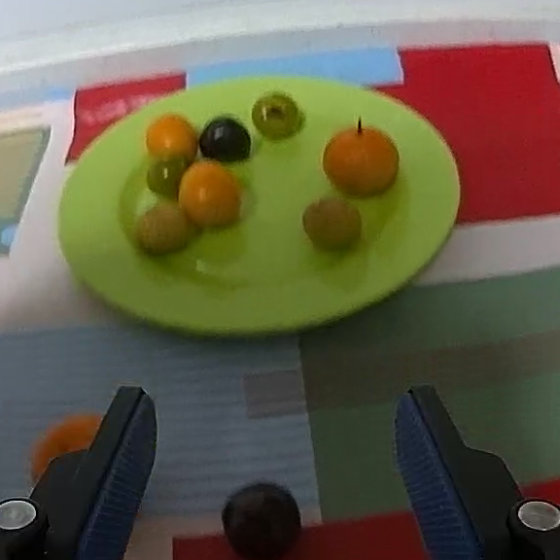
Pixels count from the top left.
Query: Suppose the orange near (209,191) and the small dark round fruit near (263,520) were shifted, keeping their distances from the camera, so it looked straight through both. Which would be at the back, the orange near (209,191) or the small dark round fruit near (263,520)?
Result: the orange
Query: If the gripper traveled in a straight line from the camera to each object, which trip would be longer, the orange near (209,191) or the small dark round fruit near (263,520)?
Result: the orange
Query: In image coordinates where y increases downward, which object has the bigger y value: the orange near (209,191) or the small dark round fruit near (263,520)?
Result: the small dark round fruit
